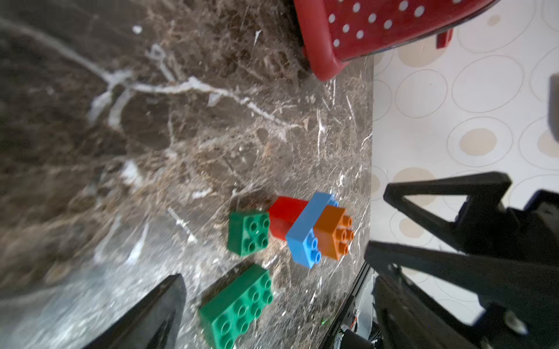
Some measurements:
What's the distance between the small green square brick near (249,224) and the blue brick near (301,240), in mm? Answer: Approximately 45 millimeters.
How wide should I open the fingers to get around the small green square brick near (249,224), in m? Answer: Just about 0.036 meters.
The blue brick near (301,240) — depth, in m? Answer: Estimated at 0.164 meters.
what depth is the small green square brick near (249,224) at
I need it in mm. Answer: Estimated at 162 millimeters.
